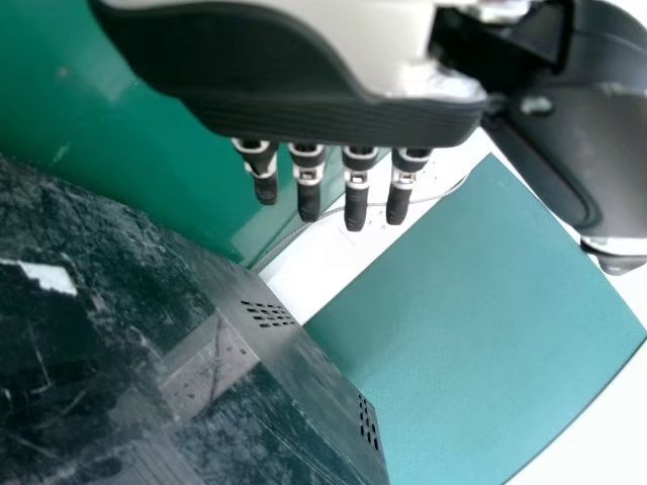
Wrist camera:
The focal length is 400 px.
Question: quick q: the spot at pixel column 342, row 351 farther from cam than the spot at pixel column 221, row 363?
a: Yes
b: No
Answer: a

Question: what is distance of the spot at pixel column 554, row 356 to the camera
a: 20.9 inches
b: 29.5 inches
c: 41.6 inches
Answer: a

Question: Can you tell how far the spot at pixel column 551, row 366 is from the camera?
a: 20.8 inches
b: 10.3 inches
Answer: a

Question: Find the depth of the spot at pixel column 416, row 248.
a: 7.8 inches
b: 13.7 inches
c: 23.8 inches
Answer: c

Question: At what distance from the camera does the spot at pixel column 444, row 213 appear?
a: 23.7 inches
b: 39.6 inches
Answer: a

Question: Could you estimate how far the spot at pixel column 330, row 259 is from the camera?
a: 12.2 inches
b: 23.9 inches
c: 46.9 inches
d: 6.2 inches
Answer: b

